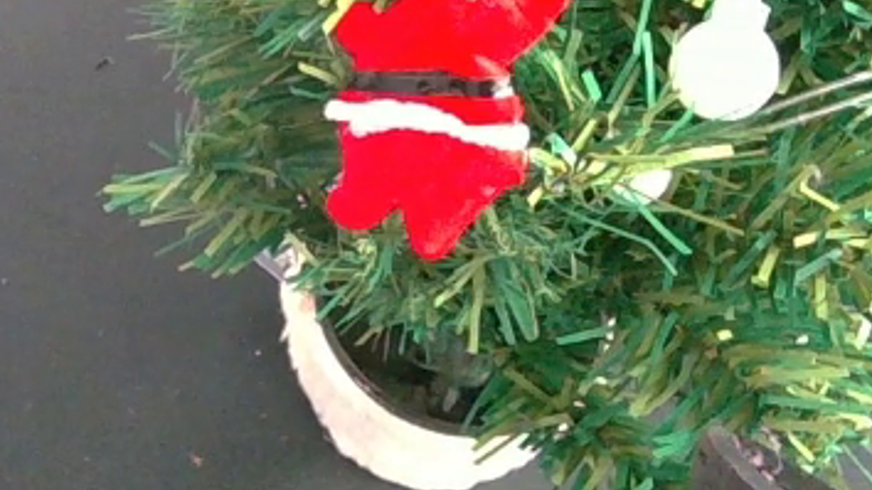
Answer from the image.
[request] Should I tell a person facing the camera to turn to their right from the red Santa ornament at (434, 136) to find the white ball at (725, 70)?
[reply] no
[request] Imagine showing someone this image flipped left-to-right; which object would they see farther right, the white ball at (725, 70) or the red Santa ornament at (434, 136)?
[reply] the red Santa ornament
